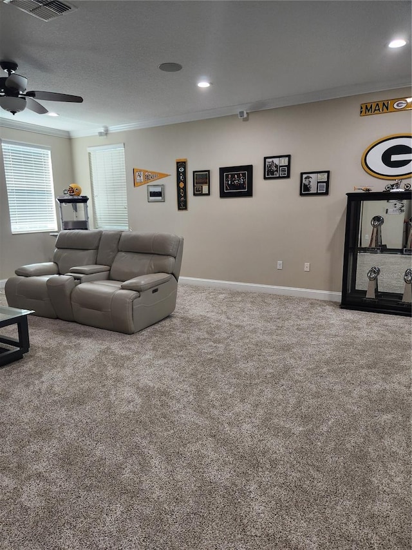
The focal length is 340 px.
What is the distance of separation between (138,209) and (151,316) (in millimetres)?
2783

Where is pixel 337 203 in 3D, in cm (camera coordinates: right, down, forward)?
(161, -88, 422)

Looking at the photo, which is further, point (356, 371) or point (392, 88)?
point (392, 88)

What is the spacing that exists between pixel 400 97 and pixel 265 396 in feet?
11.7

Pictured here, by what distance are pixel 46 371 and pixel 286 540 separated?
1971 millimetres

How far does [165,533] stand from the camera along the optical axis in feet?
4.12

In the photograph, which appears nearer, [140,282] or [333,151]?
[140,282]

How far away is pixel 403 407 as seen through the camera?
2049 mm

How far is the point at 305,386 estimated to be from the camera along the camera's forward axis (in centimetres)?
229

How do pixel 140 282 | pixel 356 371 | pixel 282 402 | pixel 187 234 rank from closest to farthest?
pixel 282 402 → pixel 356 371 → pixel 140 282 → pixel 187 234

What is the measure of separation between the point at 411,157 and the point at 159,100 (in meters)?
3.00

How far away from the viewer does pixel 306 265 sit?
4520 mm

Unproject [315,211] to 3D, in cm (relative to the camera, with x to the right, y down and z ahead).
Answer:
(138, -80, 436)

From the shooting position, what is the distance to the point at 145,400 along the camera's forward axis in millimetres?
2131

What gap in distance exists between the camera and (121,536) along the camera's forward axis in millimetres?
1242

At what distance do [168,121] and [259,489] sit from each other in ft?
16.2

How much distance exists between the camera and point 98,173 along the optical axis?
6.02 metres

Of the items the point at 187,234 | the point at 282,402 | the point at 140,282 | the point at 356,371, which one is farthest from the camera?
the point at 187,234

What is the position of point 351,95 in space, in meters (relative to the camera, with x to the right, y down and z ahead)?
(1.67, -2.06, 3.94)

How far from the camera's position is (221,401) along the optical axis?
6.97 feet

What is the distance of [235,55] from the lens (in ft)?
9.91

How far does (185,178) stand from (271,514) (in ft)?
15.0

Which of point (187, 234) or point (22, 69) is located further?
point (187, 234)
